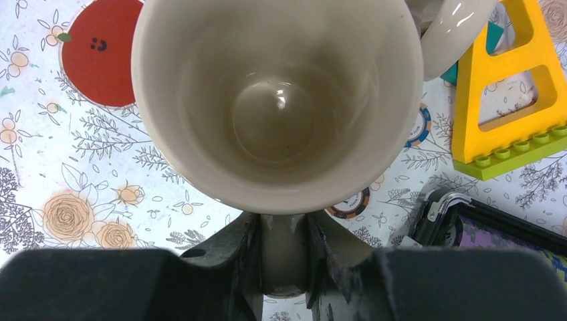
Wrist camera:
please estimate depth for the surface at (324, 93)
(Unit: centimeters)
13.7 centimeters
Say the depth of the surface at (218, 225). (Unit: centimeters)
24.1 centimeters
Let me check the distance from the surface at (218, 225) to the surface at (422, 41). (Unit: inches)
7.7 inches
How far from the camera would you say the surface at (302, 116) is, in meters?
0.152 meters
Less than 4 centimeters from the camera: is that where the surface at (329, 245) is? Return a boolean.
false
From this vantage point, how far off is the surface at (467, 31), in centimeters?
11.1 centimeters
